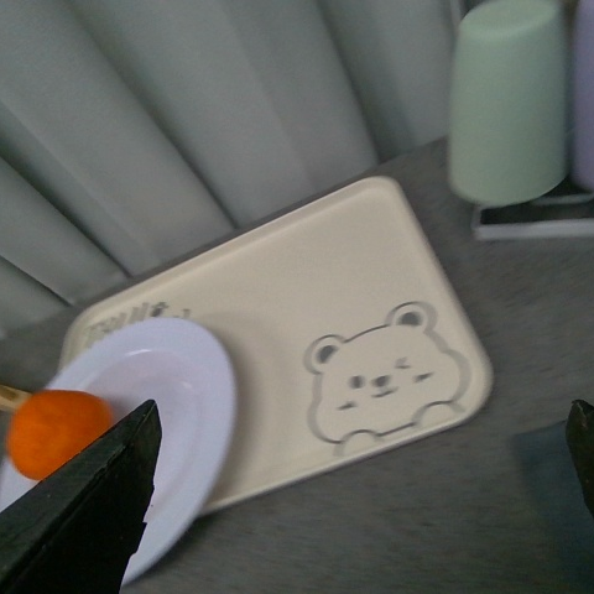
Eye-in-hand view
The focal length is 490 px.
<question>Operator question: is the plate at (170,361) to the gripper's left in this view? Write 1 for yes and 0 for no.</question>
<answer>1</answer>
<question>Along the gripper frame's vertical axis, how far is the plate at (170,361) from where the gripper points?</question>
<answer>down: 20.2 centimetres</answer>
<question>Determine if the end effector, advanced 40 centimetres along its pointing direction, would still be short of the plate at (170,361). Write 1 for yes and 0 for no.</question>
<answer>0</answer>
